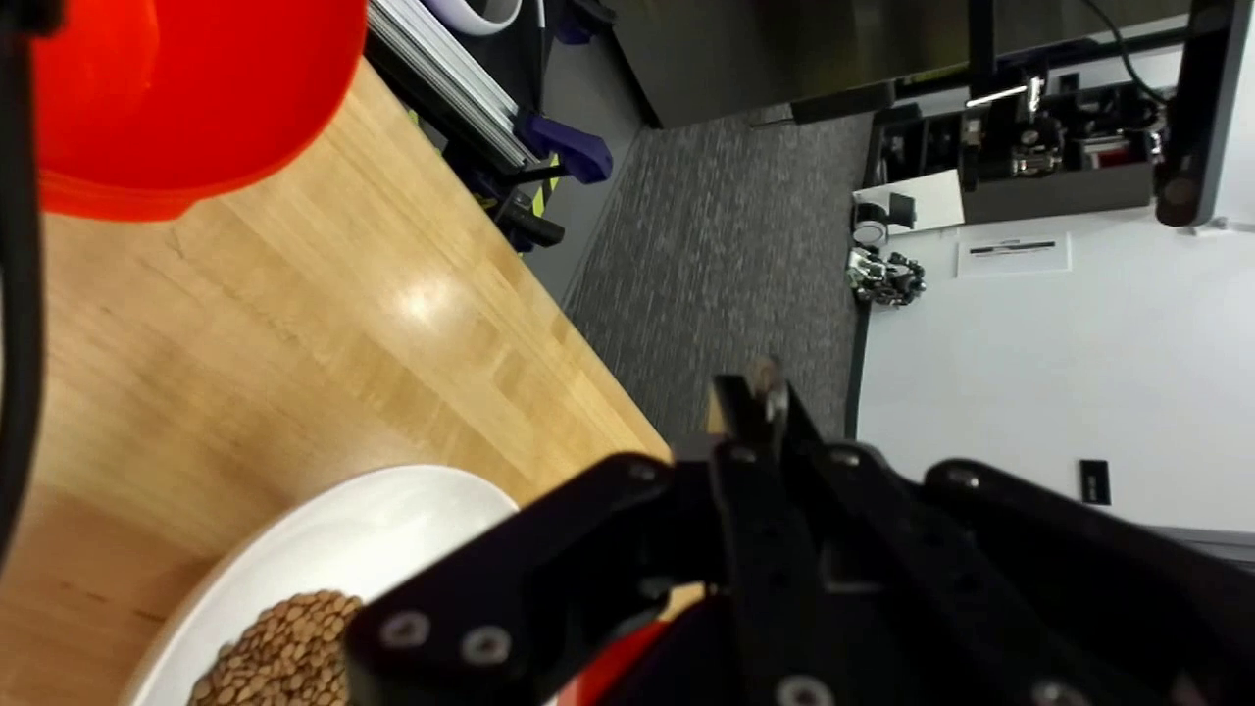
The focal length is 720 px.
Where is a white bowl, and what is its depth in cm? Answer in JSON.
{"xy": [398, 516], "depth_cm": 25.2}
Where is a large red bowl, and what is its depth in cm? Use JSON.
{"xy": [193, 86], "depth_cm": 22.8}
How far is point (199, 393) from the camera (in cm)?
24.6
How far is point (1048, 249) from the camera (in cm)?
440.7
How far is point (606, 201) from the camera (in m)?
2.262
